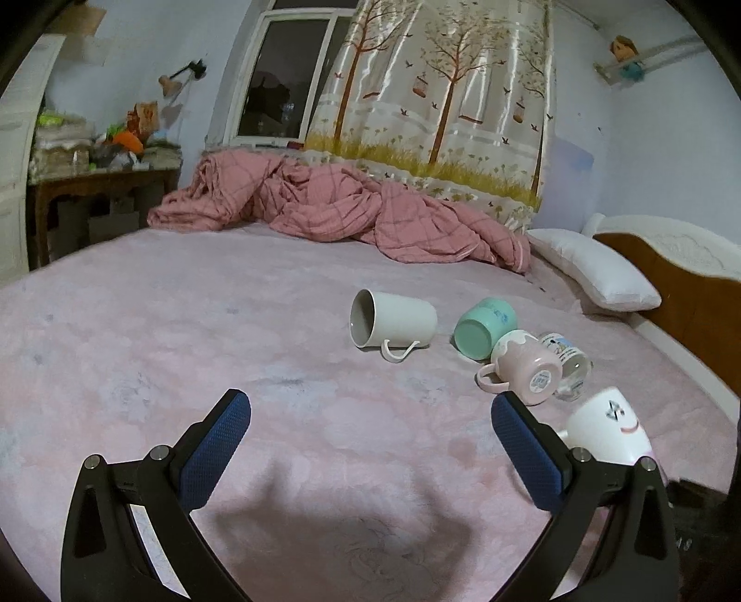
how wide would u say the white mug located at (384, 320) is
Answer in a sentence.
Width-wise, the white mug located at (384, 320) comes in at 3.5 inches.
longest dimension the white mug located at (384, 320)
Answer in a sentence.
Measured end to end, the white mug located at (384, 320) is approximately 5.0 inches.
Of the pink quilt located at (325, 203) and the white mug located at (384, 320), which sits deeper in the scene? Answer in a sentence.
Between the pink quilt located at (325, 203) and the white mug located at (384, 320), the more distant from the lens is the pink quilt.
Depth reading at the pillow located at (613, 283)? Answer in a sentence.
The camera is separated from the pillow located at (613, 283) by 27.1 inches.
